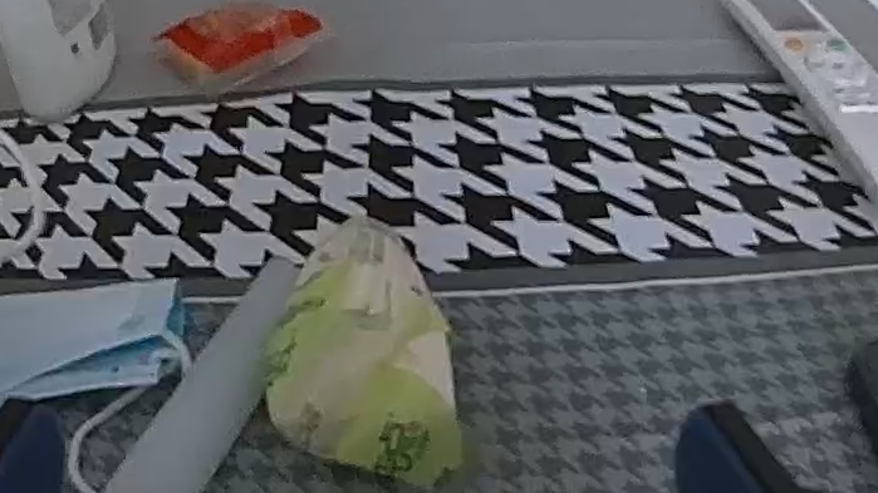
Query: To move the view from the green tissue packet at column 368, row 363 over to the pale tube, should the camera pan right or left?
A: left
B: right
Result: A: left
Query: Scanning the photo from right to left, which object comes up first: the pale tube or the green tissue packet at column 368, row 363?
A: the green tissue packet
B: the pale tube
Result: A: the green tissue packet
